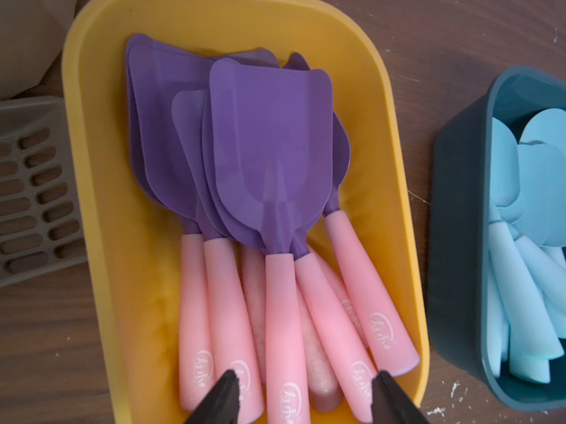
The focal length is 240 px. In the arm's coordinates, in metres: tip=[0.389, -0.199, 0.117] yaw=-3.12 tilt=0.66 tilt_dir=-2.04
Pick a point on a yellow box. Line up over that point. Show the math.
Yellow box: pixel (396, 211)
Spot straight below the gripper: (275, 329)
Error right in the picture ≈ 0.076 m
Error up in the picture ≈ 0.065 m
Picture right, in the arm's axes = (cos(yaw), sin(yaw)) = (cos(-3.12), sin(-3.12)) = (-1.000, -0.022)
Picture up, in the arm's axes = (-sin(yaw), cos(yaw)) = (0.022, -1.000)
Move = error right * picture right + error up * picture up = 0.076 * (-1.000, -0.022) + 0.065 * (0.022, -1.000) = (-0.075, -0.067) m
Goal = tip + move = (0.389, -0.199) + (-0.075, -0.067) = (0.314, -0.266) m
Distance to move = sqrt((-0.075)^2 + (-0.067)^2) = 0.101 m
Lined up to begin with (within 0.02 m)? 0.101 >= 0.02, so no
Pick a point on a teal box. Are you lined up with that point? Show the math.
Teal box: pixel (456, 264)
Spot straight below the gripper: (275, 329)
Error right in the picture ≈ 0.154 m
Error up in the picture ≈ 0.031 m
Picture right, in the arm's axes = (cos(yaw), sin(yaw)) = (cos(-3.12), sin(-3.12)) = (-1.000, -0.022)
Picture up, in the arm's axes = (-sin(yaw), cos(yaw)) = (0.022, -1.000)
Move = error right * picture right + error up * picture up = 0.154 * (-1.000, -0.022) + 0.031 * (0.022, -1.000) = (-0.153, -0.034) m
Goal = tip + move = (0.389, -0.199) + (-0.153, -0.034) = (0.236, -0.233) m
Distance to move = sqrt((-0.153)^2 + (-0.034)^2) = 0.157 m
Lined up (within 0.02 m)? 0.157 >= 0.02, so no
